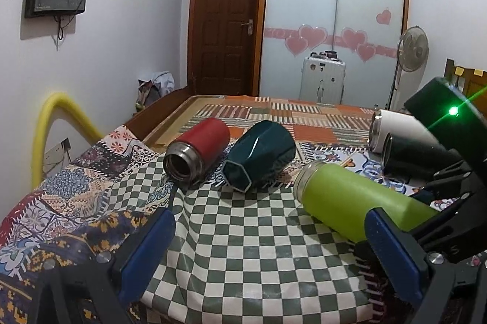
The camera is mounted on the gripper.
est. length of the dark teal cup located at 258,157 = 101 mm
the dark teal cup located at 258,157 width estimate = 66 mm
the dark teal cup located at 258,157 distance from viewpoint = 260 mm
